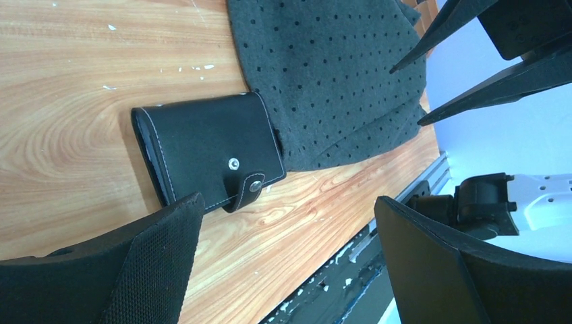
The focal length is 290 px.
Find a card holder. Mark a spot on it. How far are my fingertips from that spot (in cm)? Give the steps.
Where the fingertips would meet: at (289, 201), depth ≈ 14.9 cm
Card holder: at (209, 145), depth ≈ 20.1 cm
Forward = object depth − fingertip depth = 20.1 − 14.9 = 5.2 cm
Right of the fingertips ≈ -5.6 cm
Down from the fingertips ≈ -3.2 cm
Distance = √(forward² + right² + down²) = √(5.2² + (-5.6)² + (-3.2)²) = 8.3 cm
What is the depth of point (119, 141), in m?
0.177
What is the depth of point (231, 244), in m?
0.228
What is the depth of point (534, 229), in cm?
37.1
